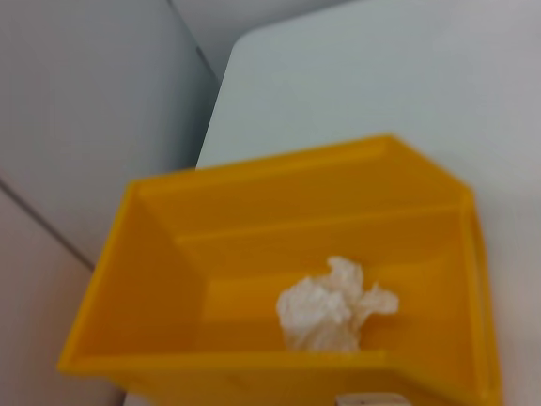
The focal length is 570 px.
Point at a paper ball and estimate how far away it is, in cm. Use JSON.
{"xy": [330, 306], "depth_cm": 34.9}
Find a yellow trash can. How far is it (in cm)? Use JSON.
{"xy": [156, 274], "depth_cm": 37.6}
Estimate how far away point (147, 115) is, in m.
0.543
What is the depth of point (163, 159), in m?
0.552
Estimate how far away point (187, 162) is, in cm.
59.7
